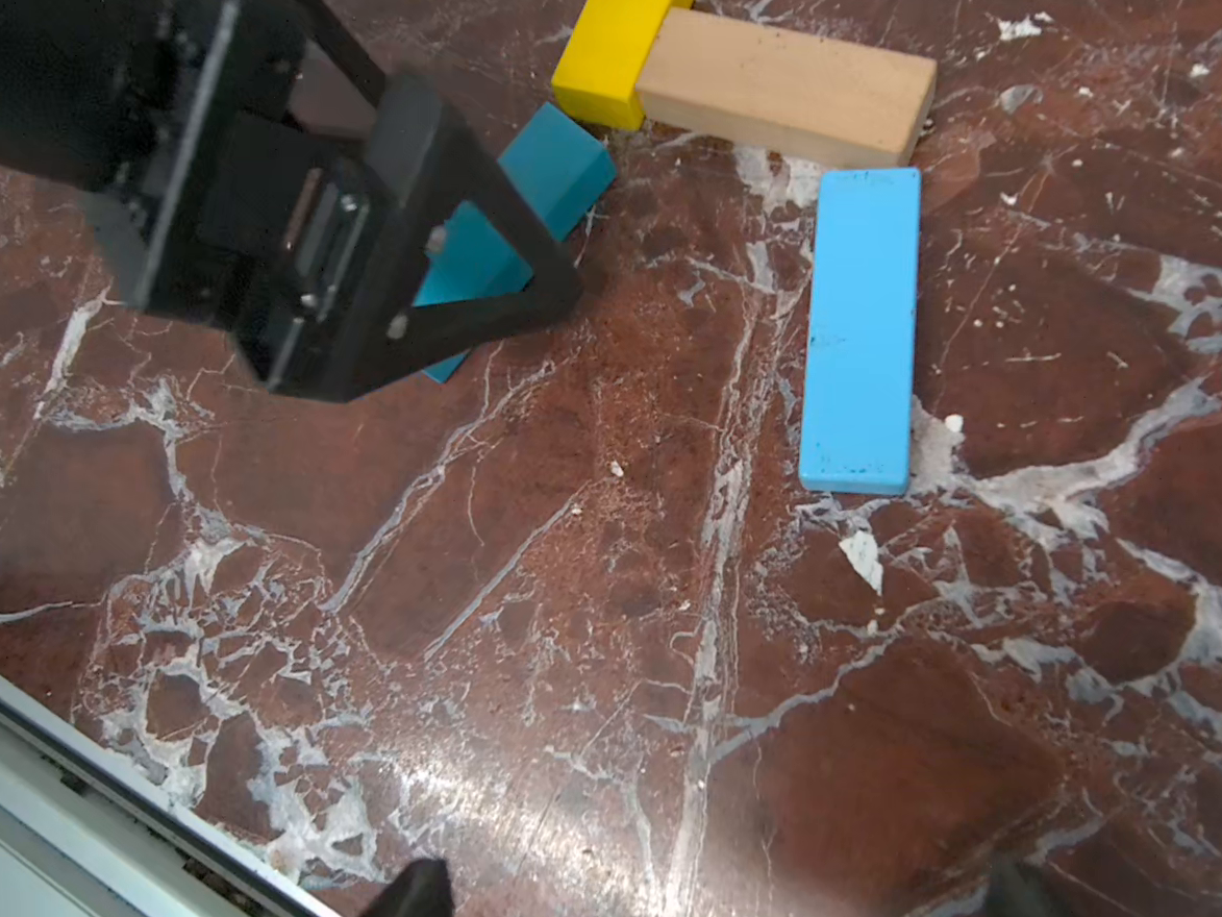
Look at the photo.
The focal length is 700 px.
In the real world, the longest dimension of the light-blue block @ (x=856, y=346) is about 8.9 cm.
The real width of the light-blue block @ (x=856, y=346) is roughly 2.8 cm.
Relative to the camera, the light-blue block @ (x=856, y=346) sits at a depth of 19.4 cm.
